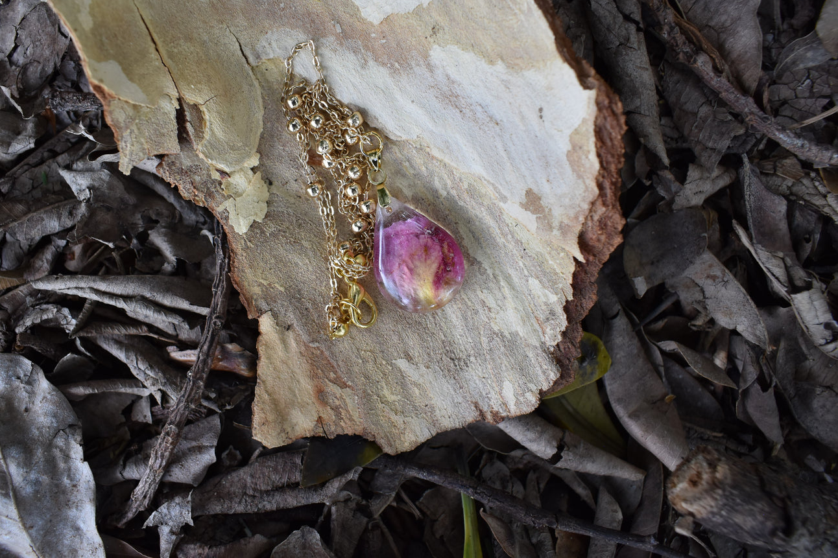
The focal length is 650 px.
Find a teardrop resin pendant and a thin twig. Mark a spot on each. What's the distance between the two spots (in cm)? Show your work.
Teardrop resin pendant: at (414, 259), depth ≈ 15.5 cm
Thin twig: at (186, 392), depth ≈ 17.3 cm
Offset across the image ≈ 7.0 cm
Depth offset = 17.3 − 15.5 = 1.8 cm
Straight-line distance = √(offset across the image² + depth offset²) = √(7.0² + 1.8²) = 7.2 cm
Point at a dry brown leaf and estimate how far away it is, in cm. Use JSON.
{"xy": [640, 389], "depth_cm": 17.7}
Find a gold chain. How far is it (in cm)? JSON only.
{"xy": [349, 179], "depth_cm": 16.6}
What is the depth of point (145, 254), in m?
0.190
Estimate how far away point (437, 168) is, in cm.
15.7
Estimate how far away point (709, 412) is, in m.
0.180
